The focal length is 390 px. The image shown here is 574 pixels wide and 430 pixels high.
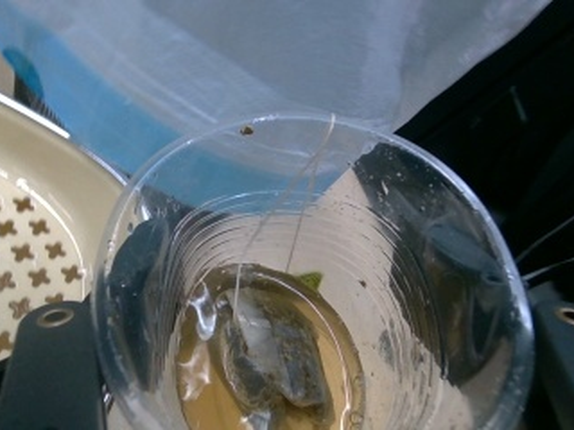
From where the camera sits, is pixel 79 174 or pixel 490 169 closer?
pixel 79 174

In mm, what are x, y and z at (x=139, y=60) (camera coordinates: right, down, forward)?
(-48, -50, 121)

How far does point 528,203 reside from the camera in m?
1.913

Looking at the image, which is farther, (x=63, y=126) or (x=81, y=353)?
(x=63, y=126)

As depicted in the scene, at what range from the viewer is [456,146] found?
5.919 ft

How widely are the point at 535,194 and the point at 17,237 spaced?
214.4cm

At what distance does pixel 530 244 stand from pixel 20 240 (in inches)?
84.95

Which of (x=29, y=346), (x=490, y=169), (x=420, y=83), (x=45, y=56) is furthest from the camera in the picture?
(x=490, y=169)

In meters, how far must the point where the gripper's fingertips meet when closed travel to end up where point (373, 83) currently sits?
0.068

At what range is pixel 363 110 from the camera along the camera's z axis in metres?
0.148

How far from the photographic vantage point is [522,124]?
178.0cm

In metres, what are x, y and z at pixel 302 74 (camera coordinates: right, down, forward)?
(0.004, -0.044, 0.121)

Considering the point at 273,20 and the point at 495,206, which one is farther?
the point at 495,206

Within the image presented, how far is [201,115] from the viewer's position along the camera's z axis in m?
0.119

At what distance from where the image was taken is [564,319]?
0.232ft

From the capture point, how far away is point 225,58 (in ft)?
0.383

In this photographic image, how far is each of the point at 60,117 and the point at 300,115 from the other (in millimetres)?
95

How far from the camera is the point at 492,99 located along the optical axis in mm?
1512

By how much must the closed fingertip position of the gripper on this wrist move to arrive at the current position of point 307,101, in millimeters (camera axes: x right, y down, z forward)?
(7, -39, 1)

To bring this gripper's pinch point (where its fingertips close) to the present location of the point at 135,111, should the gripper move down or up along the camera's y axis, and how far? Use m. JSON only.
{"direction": "up", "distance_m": 0.041}

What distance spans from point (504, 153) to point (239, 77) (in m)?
2.245

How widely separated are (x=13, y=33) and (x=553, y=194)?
2095 millimetres

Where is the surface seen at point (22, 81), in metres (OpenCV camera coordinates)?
(-0.105, -0.053, 0.145)

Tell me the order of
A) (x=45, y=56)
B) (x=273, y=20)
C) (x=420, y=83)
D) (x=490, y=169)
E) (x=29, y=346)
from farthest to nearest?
(x=490, y=169) > (x=420, y=83) > (x=45, y=56) > (x=273, y=20) > (x=29, y=346)

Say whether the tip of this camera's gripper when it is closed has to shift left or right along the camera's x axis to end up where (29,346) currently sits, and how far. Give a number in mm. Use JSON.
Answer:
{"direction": "left", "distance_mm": 40}

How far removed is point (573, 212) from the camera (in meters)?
1.740

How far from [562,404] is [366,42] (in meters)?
0.104
